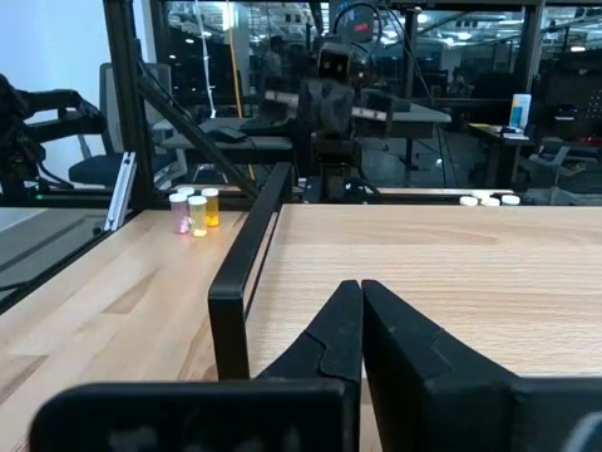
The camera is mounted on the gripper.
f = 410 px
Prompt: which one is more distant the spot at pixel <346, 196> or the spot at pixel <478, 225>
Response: spot at pixel <346, 196>

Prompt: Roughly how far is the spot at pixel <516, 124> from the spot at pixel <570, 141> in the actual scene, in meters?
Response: 0.45

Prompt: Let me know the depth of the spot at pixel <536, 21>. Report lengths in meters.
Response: 3.23

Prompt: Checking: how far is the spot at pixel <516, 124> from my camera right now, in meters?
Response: 2.58

